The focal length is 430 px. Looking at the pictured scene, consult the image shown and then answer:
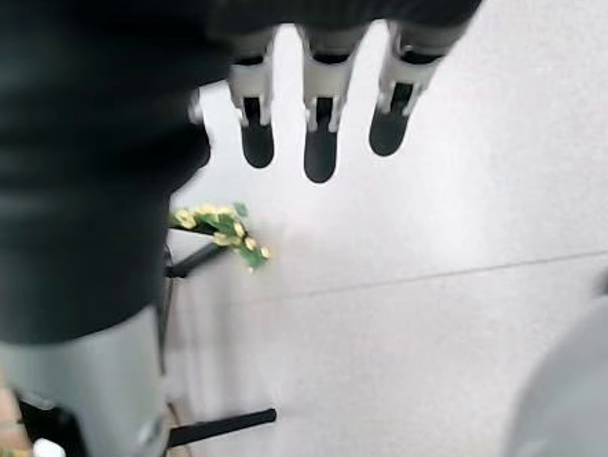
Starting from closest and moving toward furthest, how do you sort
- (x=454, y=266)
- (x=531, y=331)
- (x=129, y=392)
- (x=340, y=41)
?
1. (x=129, y=392)
2. (x=340, y=41)
3. (x=531, y=331)
4. (x=454, y=266)

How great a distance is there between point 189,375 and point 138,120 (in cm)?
106.2

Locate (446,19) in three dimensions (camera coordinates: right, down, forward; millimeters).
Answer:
(29, -42, 97)

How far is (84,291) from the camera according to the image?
0.245 ft

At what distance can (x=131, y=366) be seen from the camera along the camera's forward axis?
0.090 m

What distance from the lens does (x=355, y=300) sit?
764 mm

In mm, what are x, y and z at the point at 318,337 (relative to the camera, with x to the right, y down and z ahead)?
(27, 203, 796)

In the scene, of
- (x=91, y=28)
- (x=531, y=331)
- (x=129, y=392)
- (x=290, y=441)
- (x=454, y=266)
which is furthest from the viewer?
(x=290, y=441)

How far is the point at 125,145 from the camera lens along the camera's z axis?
0.063 metres

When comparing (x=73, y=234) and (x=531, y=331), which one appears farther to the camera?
(x=531, y=331)

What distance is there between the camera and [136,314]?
0.085 metres

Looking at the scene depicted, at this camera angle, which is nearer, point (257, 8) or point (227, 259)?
point (257, 8)

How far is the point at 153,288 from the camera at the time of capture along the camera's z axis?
0.086 meters

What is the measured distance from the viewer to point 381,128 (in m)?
0.182

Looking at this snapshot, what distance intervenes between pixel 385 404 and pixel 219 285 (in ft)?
1.582

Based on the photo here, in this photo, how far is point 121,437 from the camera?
0.099 meters

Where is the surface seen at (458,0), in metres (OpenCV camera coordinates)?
(0.029, -0.043, 0.090)

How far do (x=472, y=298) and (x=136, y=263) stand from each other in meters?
0.637

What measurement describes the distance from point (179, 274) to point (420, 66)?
1.026 m

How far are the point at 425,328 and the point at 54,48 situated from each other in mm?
686

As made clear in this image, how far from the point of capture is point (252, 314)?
3.011 ft

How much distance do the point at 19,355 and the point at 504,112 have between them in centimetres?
71.1

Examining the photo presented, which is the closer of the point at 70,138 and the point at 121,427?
the point at 70,138
